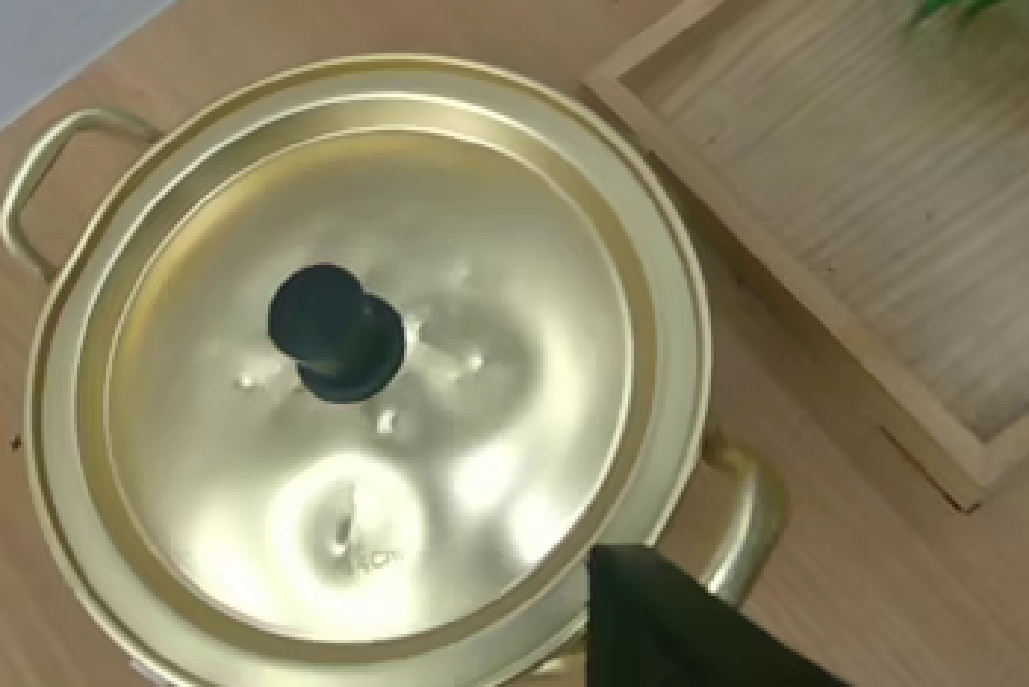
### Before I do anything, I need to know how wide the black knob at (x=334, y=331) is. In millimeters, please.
23 millimeters wide.

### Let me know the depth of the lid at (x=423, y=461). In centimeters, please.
I'd estimate 26 centimeters.

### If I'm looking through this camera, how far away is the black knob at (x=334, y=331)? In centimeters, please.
Depth: 25 centimeters.

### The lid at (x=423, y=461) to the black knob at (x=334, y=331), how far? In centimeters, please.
Around 4 centimeters.

